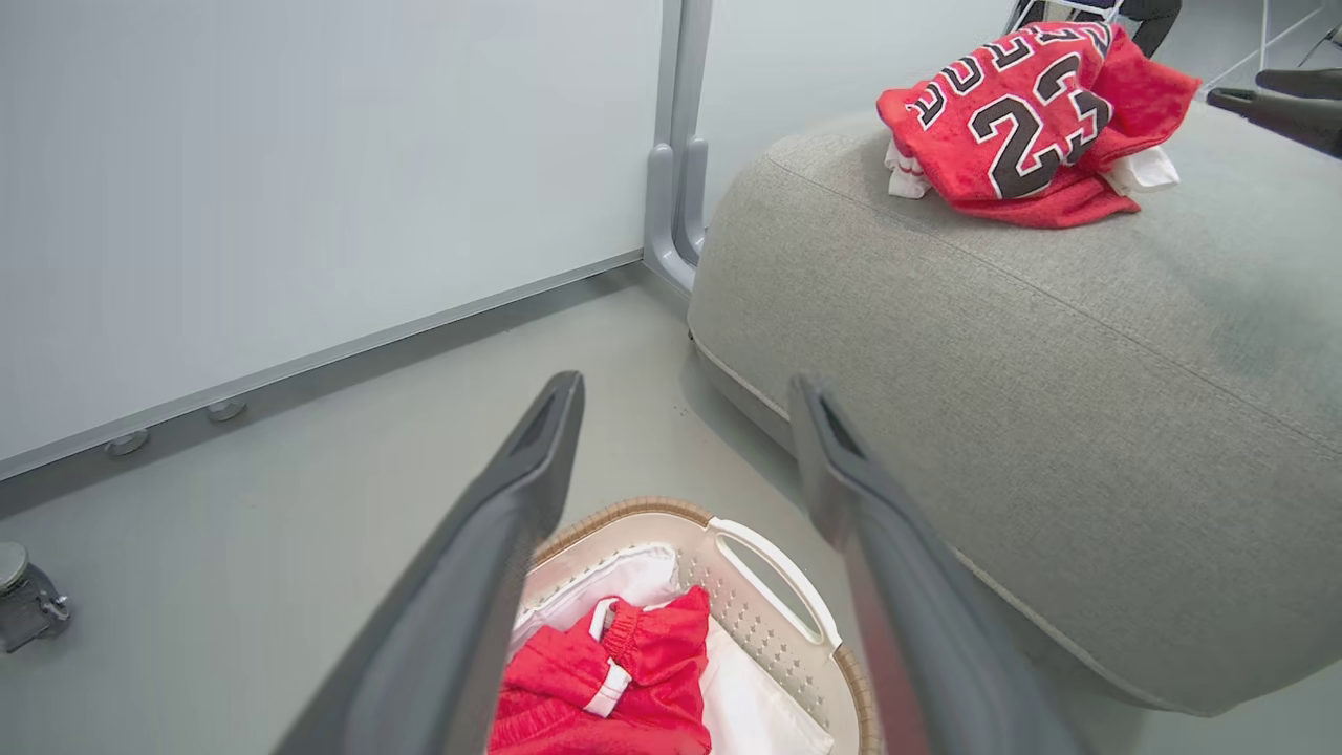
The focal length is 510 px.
Along the image's vertical axis, the basket @ 803,656 is displaced from the clothing in this direction: down.
Horizontal move in the image needed to bring the basket @ 803,656 to the clothing: right.
